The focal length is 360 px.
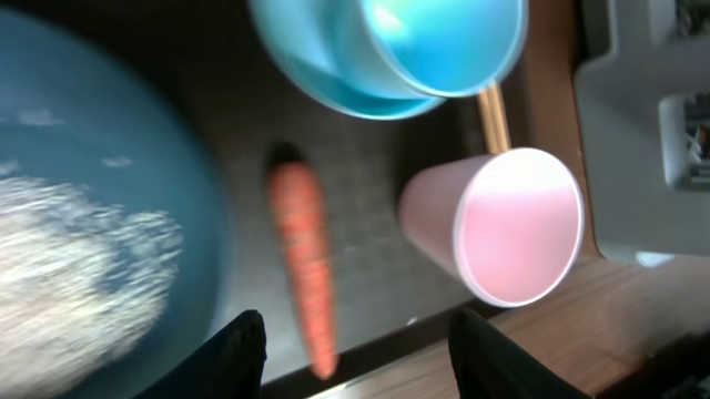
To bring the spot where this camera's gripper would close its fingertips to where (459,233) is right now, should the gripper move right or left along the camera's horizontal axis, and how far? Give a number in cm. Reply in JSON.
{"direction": "right", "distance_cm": 4.7}

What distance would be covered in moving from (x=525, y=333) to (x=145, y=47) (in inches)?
12.91

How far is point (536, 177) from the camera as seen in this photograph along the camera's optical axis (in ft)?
0.605

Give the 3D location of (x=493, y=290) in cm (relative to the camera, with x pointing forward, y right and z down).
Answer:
(17.6, 6.6, 4.4)

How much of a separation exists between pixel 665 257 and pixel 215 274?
318mm

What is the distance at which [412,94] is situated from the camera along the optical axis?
16.2 cm

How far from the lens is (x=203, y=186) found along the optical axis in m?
0.187

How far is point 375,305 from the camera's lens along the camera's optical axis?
24.5 centimetres

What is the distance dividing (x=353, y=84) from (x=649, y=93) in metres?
0.207

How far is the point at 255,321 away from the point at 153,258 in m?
0.138

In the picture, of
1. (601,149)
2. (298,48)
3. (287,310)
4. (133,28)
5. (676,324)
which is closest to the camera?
(298,48)

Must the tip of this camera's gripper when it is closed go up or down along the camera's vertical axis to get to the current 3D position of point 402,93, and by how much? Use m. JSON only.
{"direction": "up", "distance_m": 0.082}

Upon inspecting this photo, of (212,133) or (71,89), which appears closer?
(71,89)

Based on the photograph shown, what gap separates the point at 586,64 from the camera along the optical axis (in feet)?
0.889

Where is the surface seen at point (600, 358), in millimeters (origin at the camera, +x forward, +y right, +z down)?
(323, 220, 144)

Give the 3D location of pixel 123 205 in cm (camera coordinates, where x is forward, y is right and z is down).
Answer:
(18.8, -12.3, 0.3)

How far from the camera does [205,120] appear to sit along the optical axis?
20.0 cm

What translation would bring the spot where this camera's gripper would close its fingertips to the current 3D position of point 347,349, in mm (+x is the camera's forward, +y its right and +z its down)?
(146, -6, 67)

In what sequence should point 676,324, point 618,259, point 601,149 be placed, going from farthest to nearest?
point 676,324 → point 618,259 → point 601,149

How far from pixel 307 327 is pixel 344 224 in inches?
2.61

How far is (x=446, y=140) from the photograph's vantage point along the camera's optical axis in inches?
9.82

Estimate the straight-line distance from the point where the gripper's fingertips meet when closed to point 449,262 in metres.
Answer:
0.092

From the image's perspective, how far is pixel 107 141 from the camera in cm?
18.1

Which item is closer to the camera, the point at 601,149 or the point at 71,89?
the point at 71,89

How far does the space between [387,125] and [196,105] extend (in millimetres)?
114

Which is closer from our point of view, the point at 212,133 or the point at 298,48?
the point at 298,48

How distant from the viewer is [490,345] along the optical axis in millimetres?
72
